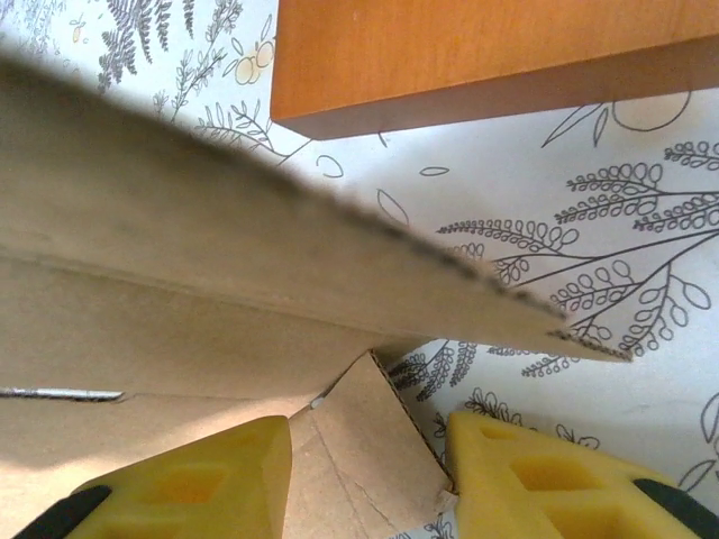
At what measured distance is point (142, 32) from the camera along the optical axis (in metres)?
0.190

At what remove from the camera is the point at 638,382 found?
7.6 centimetres

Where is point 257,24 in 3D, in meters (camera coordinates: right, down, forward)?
(-0.034, -0.080, 0.142)

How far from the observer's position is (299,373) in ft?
0.332

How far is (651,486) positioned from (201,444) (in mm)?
71

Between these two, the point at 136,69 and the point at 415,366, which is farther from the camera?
the point at 136,69

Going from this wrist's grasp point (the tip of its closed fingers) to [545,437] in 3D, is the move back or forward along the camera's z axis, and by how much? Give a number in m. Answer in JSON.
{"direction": "back", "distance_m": 0.017}

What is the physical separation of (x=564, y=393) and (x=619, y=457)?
0.53 inches

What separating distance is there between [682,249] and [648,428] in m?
0.031

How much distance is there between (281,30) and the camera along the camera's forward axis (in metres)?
0.109

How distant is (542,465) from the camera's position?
0.072 metres

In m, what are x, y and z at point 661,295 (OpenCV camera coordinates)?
(0.051, 0.005, 0.074)

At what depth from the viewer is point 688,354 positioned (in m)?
0.072

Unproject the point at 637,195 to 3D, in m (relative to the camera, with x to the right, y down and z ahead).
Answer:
(0.049, -0.013, 0.077)

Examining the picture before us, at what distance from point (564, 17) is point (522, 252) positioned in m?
0.042

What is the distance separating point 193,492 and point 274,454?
0.015 m

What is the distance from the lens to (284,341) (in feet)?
0.288

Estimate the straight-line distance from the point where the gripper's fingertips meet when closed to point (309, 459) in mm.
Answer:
35

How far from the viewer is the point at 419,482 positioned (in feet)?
0.317

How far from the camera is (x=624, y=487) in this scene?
0.062 metres

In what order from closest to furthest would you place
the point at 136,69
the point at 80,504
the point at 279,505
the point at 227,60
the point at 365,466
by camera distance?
the point at 80,504, the point at 279,505, the point at 365,466, the point at 227,60, the point at 136,69

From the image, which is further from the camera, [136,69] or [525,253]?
[136,69]

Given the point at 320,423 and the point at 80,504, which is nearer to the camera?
the point at 80,504

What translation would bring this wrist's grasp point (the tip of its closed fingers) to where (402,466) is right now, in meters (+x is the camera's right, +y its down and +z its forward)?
(0.008, 0.009, 0.006)

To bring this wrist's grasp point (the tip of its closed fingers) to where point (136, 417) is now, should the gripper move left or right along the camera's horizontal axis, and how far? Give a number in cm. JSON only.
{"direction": "left", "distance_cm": 5.1}

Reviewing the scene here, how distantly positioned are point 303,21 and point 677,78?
79 mm

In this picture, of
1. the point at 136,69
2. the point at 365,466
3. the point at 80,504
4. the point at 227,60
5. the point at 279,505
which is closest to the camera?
the point at 80,504
